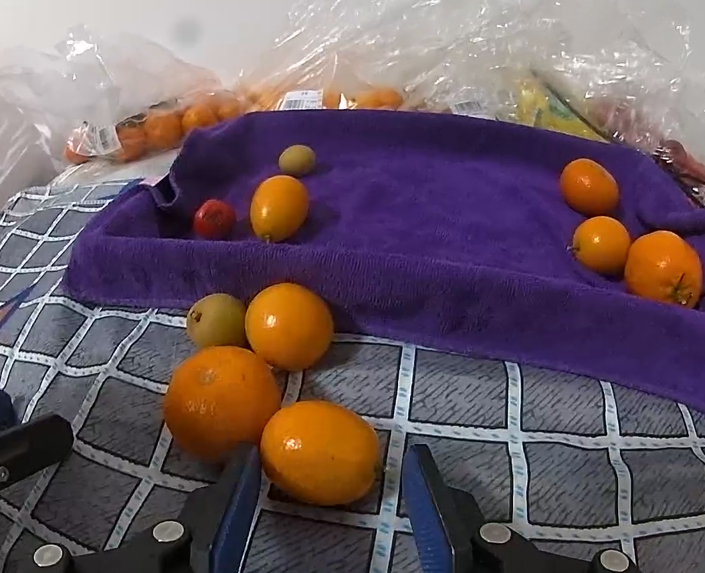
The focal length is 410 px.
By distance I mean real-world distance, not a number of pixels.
Euclidean distance the spot at pixel (283,325) to the spot at pixel (201,84):
0.367 meters
the spot at pixel (551,313) depth from viewpoint:
0.142 meters
the spot at pixel (437,12) depth estimate:
0.334 meters
nearer the camera, the spot at pixel (499,210) or the spot at pixel (231,567):
the spot at pixel (231,567)
the spot at pixel (283,325) vs the spot at pixel (201,84) nearer:
the spot at pixel (283,325)
the spot at pixel (375,551) observed depth:
0.103 meters
